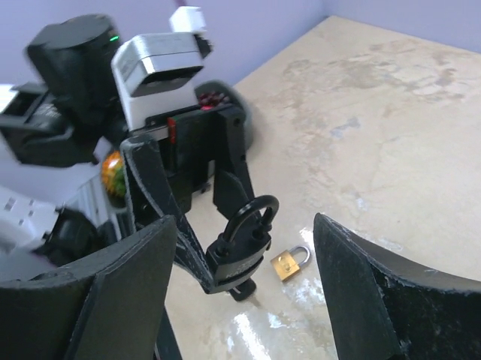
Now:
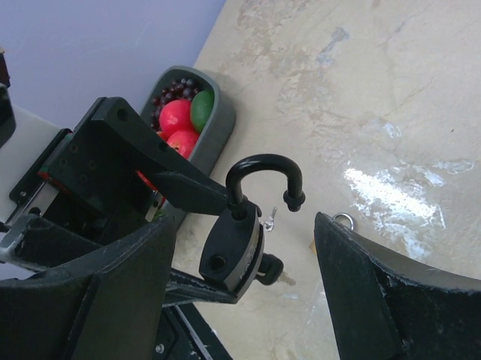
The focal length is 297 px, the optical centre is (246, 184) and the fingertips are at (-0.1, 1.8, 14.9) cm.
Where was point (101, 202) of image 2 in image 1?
[182, 161]
